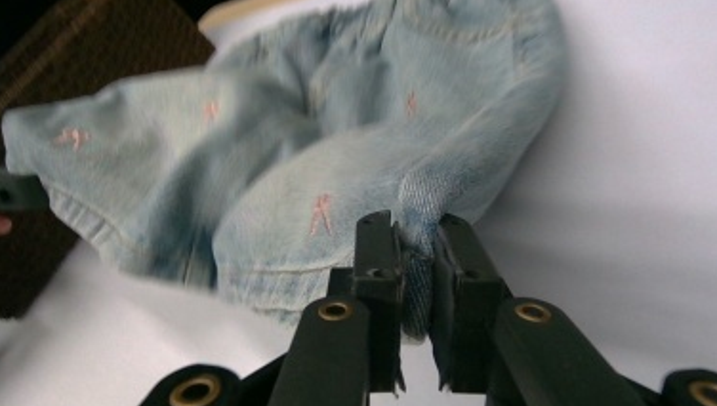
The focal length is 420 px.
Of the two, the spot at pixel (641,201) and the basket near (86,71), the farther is the basket near (86,71).
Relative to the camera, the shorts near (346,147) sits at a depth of 19.4 centimeters.
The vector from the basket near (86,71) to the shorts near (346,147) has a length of 37.6 centimeters.
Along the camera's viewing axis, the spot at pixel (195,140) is 26.3 centimeters out.
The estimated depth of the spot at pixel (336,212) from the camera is 16.6 centimeters.
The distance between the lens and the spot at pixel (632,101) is 19.6 centimeters.
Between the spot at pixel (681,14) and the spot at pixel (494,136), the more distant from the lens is the spot at pixel (681,14).
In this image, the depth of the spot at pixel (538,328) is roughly 6.4 centimeters.
